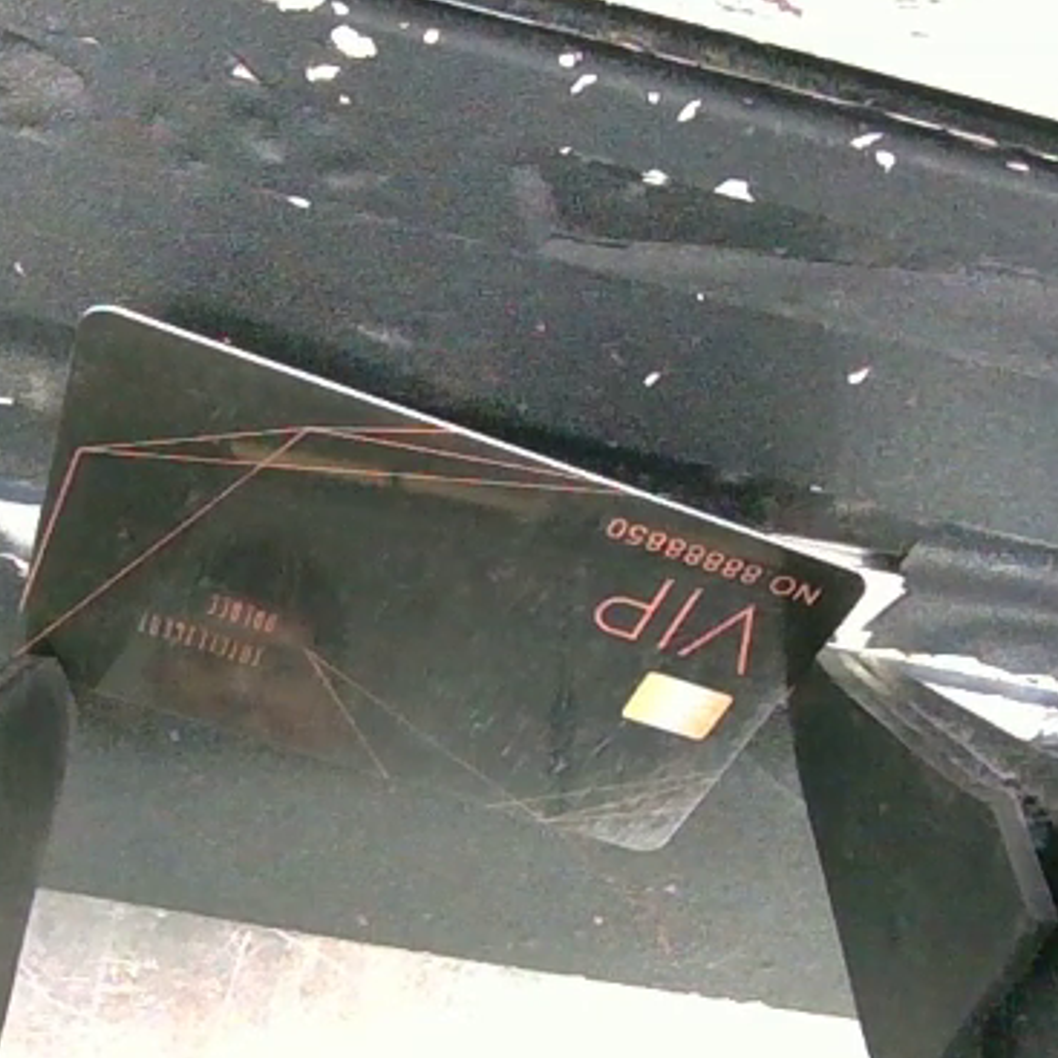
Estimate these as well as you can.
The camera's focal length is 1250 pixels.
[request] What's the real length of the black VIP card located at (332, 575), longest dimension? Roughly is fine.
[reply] 8 centimeters.
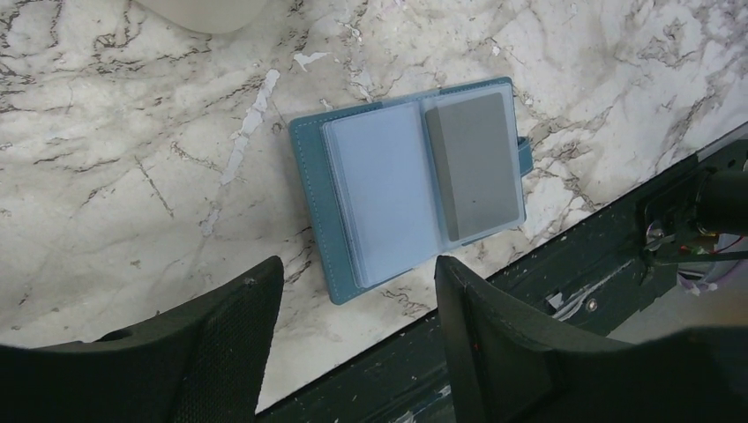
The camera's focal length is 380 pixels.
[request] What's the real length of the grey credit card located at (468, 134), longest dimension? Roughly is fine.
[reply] 8 centimeters.
